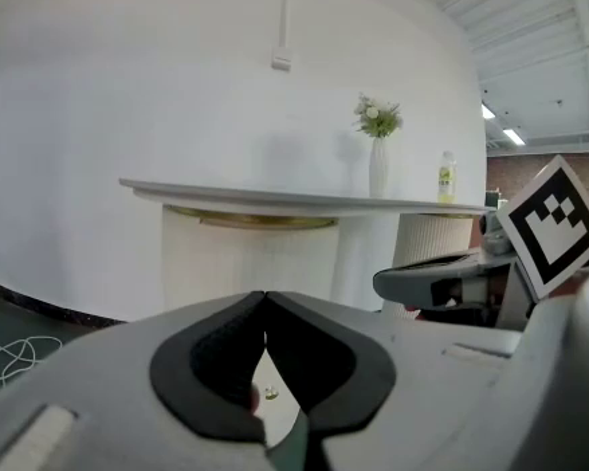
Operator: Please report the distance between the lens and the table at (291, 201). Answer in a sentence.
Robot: The table at (291, 201) appears at a camera distance of 202 millimetres.
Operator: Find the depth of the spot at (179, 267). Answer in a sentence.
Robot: The spot at (179, 267) has a depth from the camera of 305 millimetres.
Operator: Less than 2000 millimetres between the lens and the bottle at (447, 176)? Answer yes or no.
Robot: yes
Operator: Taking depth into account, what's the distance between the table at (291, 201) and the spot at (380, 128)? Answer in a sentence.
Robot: The actual distance between the table at (291, 201) and the spot at (380, 128) is close to 644 millimetres.
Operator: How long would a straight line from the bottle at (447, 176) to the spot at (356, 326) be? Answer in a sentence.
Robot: The bottle at (447, 176) and the spot at (356, 326) are 884 millimetres apart.
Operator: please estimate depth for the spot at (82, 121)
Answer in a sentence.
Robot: The depth of the spot at (82, 121) is 472 millimetres.
